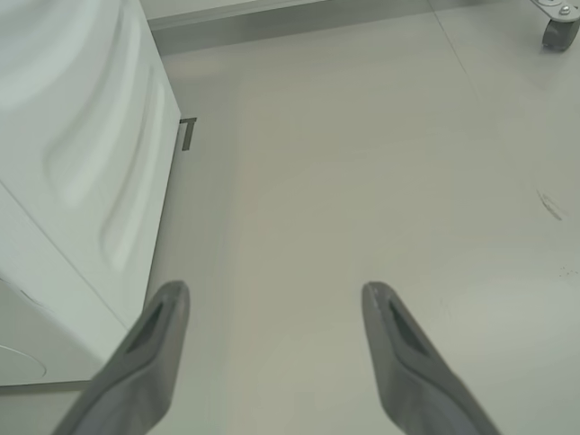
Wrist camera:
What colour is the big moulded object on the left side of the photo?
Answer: White
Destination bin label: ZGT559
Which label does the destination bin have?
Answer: The destination bin's label is ZGT559.
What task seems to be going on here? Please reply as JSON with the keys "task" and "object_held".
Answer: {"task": "unclear; the gripper is pointed at a mostly bare floor", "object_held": null}
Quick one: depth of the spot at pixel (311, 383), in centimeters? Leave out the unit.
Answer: 42.1
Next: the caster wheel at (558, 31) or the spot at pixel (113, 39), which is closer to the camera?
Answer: spot at pixel (113, 39)
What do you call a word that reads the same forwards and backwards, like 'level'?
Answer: A word that reads the same in both directions is called a palindrome.
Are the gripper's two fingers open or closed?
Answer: Open
